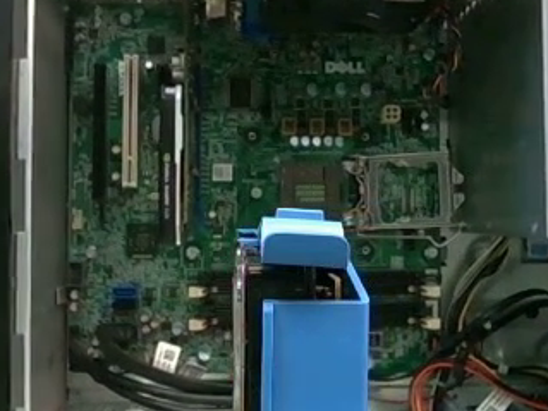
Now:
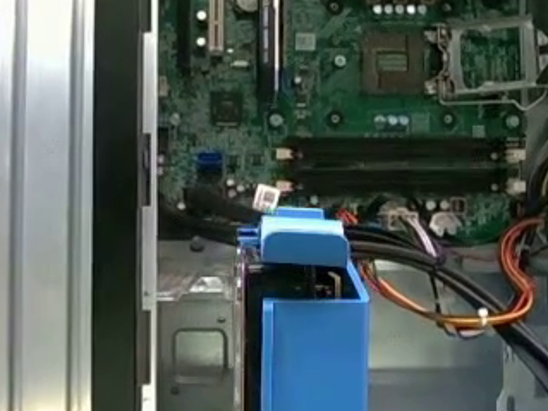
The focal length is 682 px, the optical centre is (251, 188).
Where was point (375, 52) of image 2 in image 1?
[292, 183]
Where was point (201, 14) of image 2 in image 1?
[116, 148]
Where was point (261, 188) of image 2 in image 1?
[161, 345]
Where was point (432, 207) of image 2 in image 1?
hidden
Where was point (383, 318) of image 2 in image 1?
out of view
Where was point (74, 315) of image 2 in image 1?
out of view
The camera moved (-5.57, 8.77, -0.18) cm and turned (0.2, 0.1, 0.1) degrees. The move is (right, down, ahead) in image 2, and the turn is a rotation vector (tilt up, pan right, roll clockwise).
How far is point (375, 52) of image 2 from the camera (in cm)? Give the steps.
Same point in image 1: (292, 183)
Lens distortion: small
Corrected for the turn = (292, 183) rotated by (-0.2, -0.1, -0.1) degrees = (291, 185)
Disparity in y = 185 - 52 = 133 px
Pixels from centre = 185 - 188 = -3 px
Depth = (focal length · move down - pixels from centre · move ahead) / disparity = (682 · 8.77 - (-3) · (-0.18)) / 133 = (5981.14 - 0.54) / 133 = 5980.6 / 133 = 45.0 cm
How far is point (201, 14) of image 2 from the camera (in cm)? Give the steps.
Same point in image 1: (116, 148)
Lens distortion: small
Corrected for the turn = (116, 148) rotated by (-0.2, -0.1, -0.1) degrees = (115, 151)
Disparity in y = 151 - 14 = 137 px
Pixels from centre = 151 - 188 = -37 px
Depth = (focal length · move down - pixels from centre · move ahead) / disparity = (682 · 8.77 - (-37) · (-0.18)) / 137 = (5981.14 - 6.66) / 137 = 5974.48 / 137 = 43.6 cm
